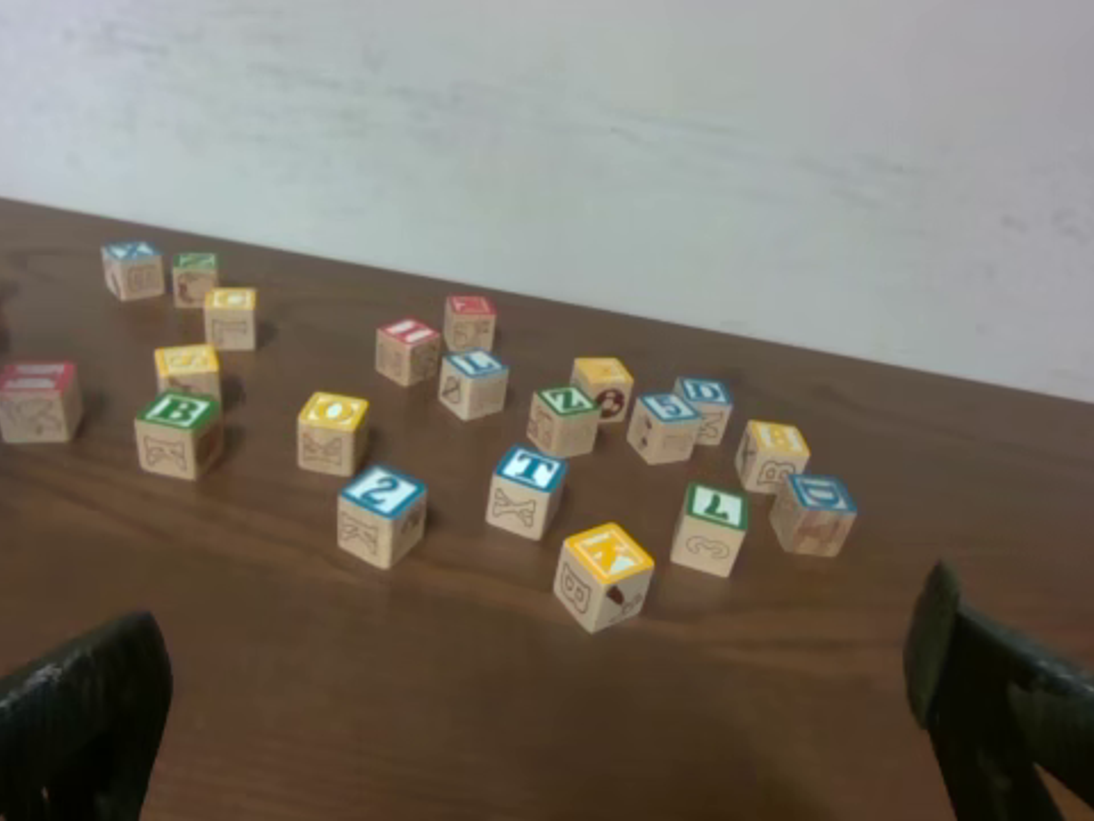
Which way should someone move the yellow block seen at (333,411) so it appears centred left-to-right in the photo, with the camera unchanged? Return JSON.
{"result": "right"}
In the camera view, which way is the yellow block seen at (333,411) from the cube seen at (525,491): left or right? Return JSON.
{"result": "left"}
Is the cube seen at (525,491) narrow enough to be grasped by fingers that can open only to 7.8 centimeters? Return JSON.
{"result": true}
